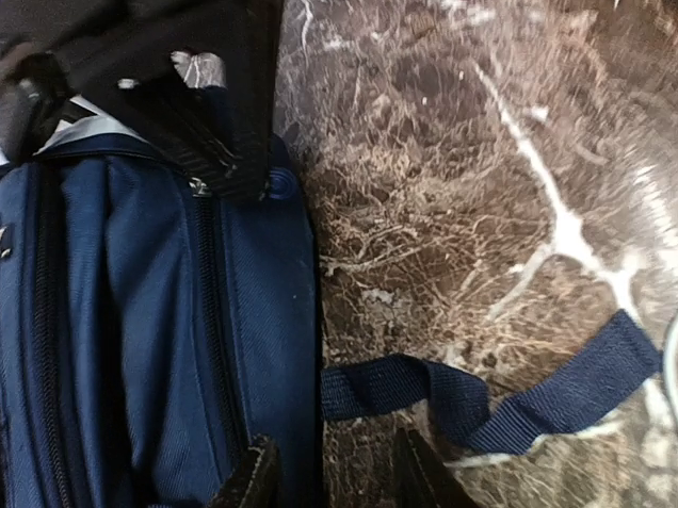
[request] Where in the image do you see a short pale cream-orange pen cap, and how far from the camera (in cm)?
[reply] not found
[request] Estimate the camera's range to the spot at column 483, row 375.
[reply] 12.3 centimeters
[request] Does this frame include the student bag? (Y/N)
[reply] Y
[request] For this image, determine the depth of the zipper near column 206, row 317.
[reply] 12.8 centimeters
